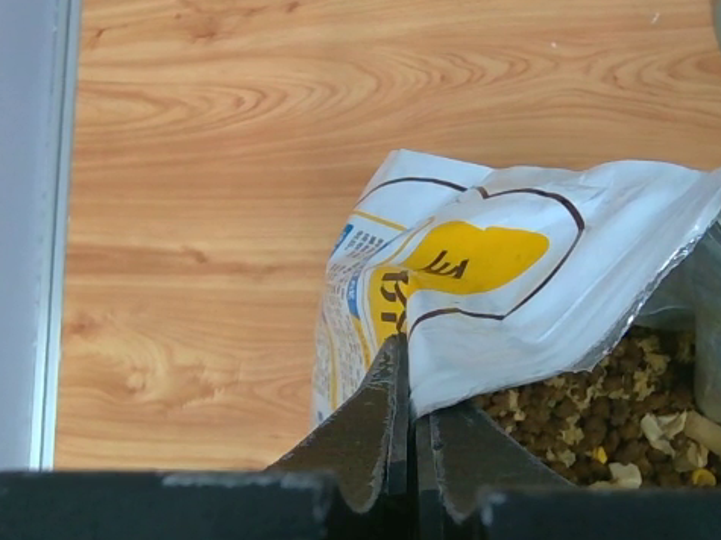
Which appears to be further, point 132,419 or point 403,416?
point 132,419

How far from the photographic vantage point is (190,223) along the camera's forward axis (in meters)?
0.485

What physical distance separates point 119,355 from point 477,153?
0.968 feet

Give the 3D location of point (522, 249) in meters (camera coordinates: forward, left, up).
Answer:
(0.133, -0.034, 0.004)

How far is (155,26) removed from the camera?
50.9 cm

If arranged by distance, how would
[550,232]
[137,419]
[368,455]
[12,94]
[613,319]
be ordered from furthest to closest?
[12,94], [137,419], [550,232], [613,319], [368,455]

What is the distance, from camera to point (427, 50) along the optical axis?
441 mm

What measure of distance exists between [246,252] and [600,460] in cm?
28.2

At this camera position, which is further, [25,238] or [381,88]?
[25,238]

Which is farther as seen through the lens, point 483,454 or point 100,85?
point 100,85

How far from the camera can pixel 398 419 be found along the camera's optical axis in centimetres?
10.1

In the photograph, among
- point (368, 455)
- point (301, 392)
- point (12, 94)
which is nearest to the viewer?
point (368, 455)

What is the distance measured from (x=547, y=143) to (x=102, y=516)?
41.0cm

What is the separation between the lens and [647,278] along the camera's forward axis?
112 millimetres

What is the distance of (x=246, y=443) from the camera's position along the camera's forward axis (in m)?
0.456

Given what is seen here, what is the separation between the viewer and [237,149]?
478mm

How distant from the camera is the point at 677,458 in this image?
26.6 centimetres

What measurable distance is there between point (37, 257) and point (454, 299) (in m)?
0.474

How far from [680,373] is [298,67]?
13.02 inches

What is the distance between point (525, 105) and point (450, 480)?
37.7cm

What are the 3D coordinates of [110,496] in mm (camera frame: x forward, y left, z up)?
(35, 13, -12)

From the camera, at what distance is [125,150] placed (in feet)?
1.663

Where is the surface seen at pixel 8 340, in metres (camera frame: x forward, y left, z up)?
(0.519, 0.265, -0.054)
